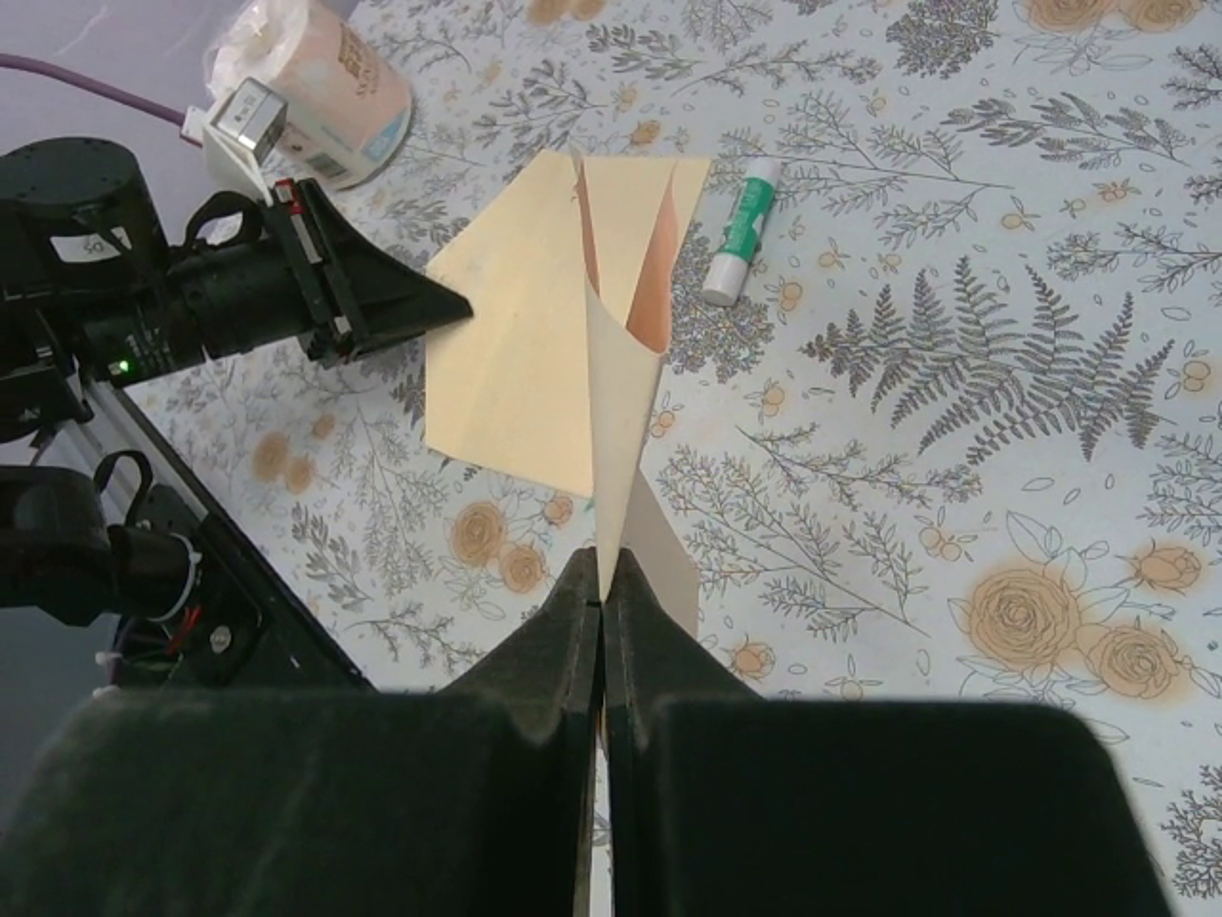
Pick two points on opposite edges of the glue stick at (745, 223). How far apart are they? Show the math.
Real span ≈ 8.9 cm
Edge pixels: (715, 305), (770, 159)
Apparent span = √((770 - 715)² + (305 - 159)²) = 156 px
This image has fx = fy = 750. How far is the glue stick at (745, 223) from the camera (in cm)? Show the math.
Distance from the camera = focal length × real span / apparent span = 750 × 8.9 / 156 = 42.8 cm
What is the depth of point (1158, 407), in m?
0.309
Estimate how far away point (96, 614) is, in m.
0.487
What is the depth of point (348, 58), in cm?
54.3
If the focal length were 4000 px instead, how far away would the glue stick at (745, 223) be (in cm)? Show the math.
Distance from the camera = focal length × real span / apparent span = 4000 × 8.9 / 156 = 228.2 cm
